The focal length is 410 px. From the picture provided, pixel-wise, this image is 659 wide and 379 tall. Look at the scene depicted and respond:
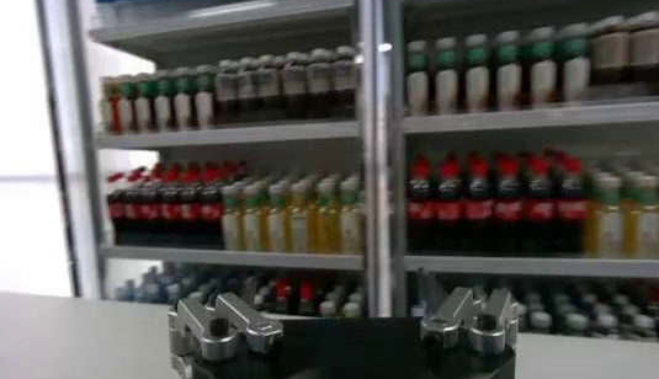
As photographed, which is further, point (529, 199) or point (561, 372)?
point (529, 199)

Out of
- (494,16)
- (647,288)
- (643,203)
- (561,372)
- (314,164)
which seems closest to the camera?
(561,372)

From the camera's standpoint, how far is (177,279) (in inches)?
54.41

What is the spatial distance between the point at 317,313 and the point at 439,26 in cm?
94.4

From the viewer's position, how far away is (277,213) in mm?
1165

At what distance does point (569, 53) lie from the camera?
0.964 metres

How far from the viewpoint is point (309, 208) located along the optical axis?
1.153m

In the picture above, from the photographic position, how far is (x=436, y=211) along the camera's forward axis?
105.4 centimetres

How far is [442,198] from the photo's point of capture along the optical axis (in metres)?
1.044

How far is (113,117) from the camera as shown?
4.344 feet

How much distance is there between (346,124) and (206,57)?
766mm

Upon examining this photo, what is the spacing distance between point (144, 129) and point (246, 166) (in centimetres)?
36.5

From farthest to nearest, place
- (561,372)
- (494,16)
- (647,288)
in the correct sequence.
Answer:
(494,16) > (647,288) > (561,372)

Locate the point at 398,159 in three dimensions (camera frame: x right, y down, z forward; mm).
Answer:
(170, -74, 1009)

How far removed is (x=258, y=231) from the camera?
118.7 cm

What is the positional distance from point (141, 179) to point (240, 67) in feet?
1.634

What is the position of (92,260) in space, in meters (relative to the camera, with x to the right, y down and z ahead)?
(-1.281, 0.383, 2.193)

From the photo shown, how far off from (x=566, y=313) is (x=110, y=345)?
1017mm

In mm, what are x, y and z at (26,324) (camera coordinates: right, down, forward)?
(-464, 207, 618)

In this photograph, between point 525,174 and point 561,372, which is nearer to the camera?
point 561,372

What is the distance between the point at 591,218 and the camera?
968mm

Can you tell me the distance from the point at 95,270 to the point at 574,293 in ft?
7.258

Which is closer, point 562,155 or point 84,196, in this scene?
point 562,155
